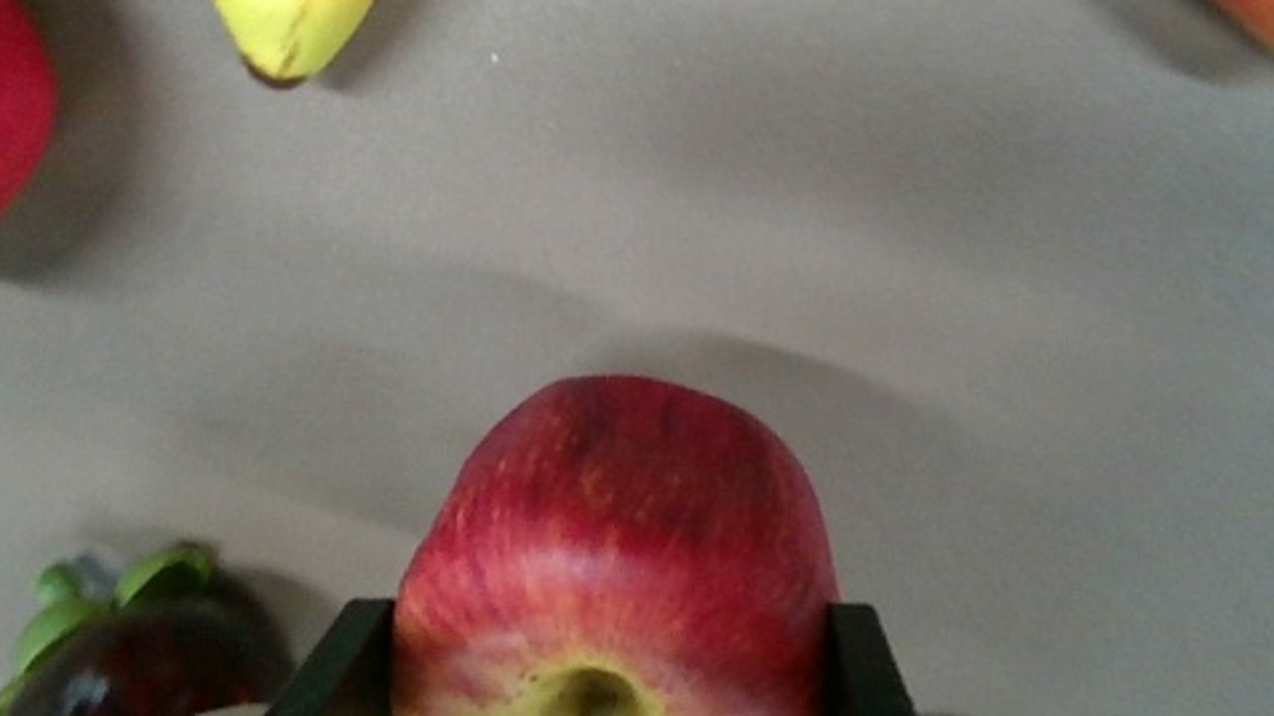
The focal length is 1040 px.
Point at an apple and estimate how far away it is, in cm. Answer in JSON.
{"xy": [620, 586], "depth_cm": 13.1}
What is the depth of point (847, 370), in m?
0.218
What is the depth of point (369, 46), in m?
0.206
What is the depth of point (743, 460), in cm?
15.1
